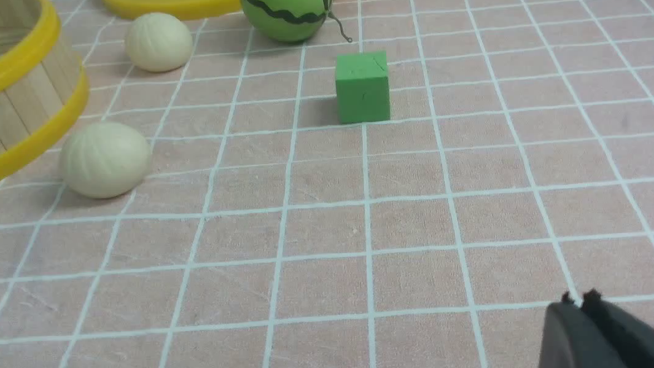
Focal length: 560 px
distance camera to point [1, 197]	14.7 inches
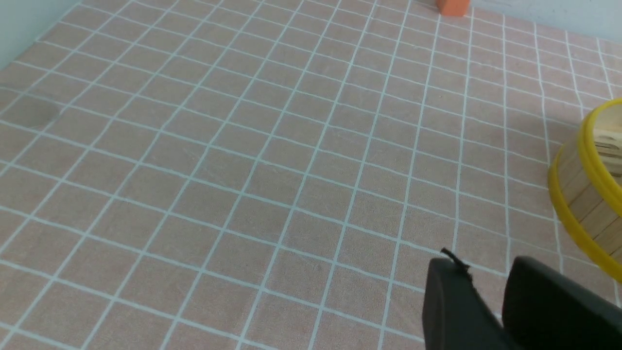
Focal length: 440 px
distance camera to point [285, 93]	19.6 inches
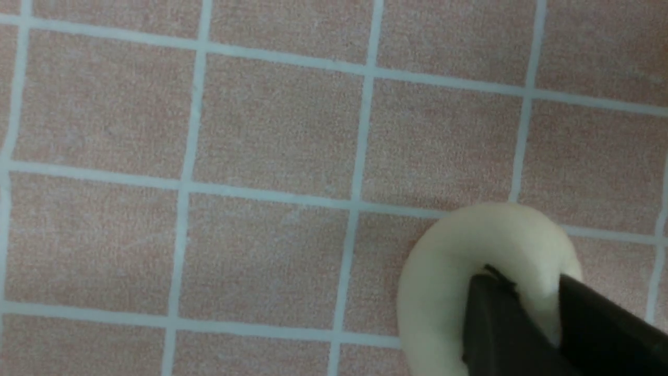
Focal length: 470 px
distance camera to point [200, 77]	5.5 inches
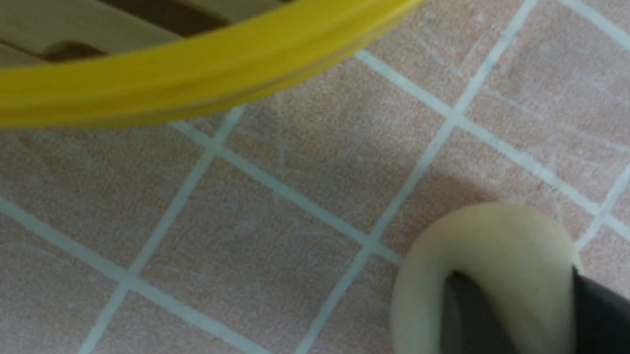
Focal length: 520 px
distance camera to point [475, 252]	4.3 inches
